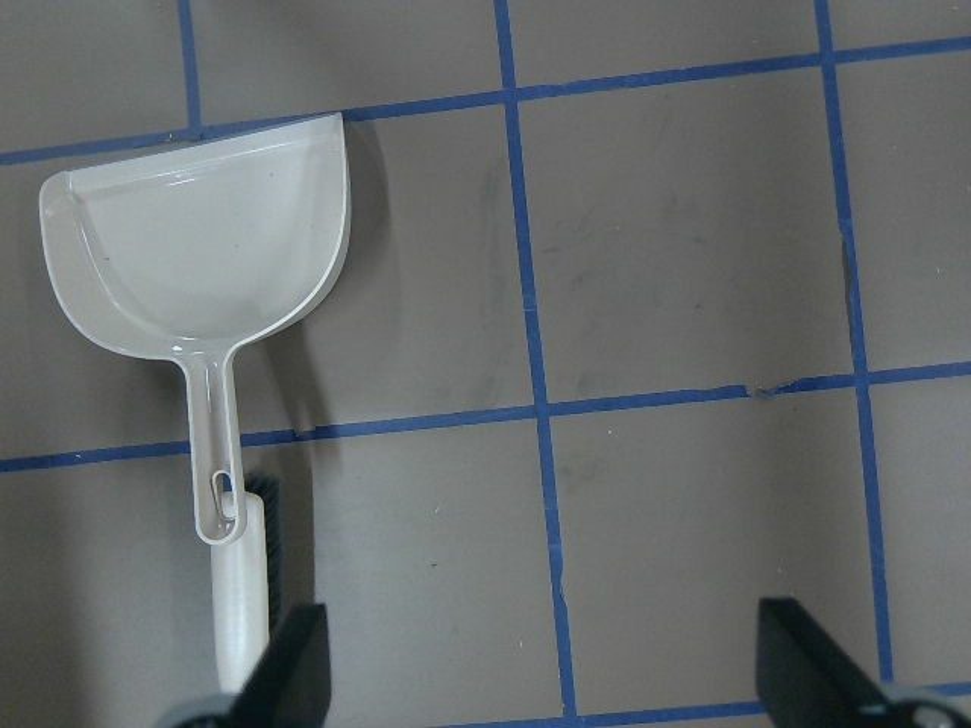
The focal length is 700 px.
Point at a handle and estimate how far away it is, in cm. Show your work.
Position in the image: (210, 393)
Endpoints: (205, 355), (223, 543)
Apparent size = √((223 − 205)² + (543 − 355)²) = 189 px
Real size ≈ 12.4 cm
Depth = focal length × real size ÷ apparent size = 700 × 12.4 ÷ 189 = 45.9 cm
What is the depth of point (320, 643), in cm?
14.1
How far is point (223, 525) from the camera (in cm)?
45.7
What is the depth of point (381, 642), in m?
0.542
